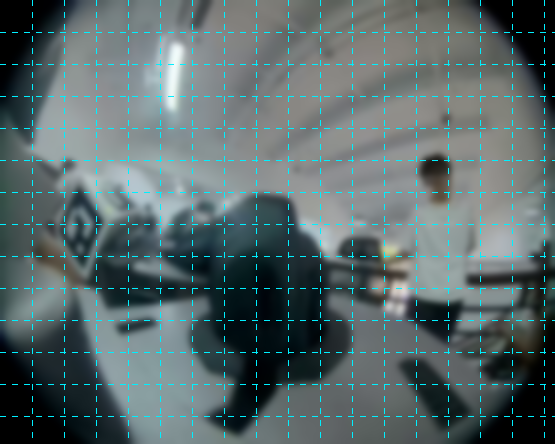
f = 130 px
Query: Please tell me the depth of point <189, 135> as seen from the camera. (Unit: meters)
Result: 2.74
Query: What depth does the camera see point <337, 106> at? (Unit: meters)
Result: 1.93
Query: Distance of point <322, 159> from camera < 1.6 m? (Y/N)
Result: N
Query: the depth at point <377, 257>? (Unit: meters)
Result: 0.78
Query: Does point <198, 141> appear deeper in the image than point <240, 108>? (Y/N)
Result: Y
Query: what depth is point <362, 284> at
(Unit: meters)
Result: 0.91
